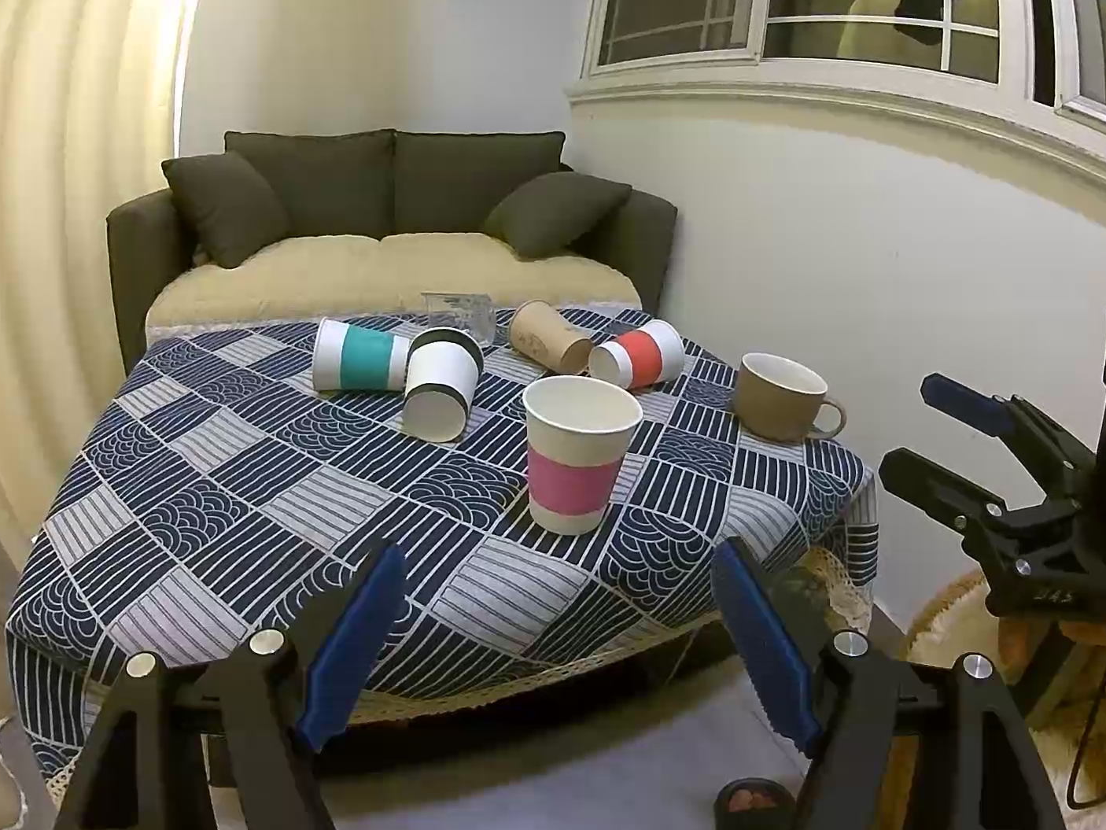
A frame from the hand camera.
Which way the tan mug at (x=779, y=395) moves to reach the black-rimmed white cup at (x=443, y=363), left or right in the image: left.
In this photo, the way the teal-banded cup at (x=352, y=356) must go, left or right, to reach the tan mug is right.
